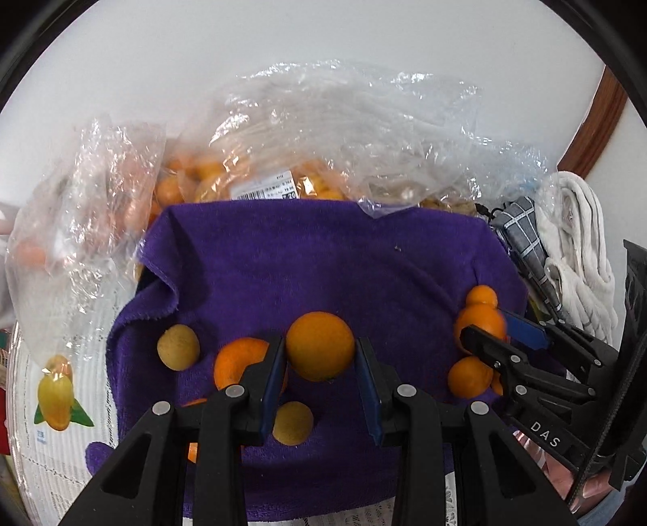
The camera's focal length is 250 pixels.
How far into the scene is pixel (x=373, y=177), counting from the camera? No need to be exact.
8 in.

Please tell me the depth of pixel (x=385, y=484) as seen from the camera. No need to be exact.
4 in.

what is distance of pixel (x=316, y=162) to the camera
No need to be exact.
8 in.

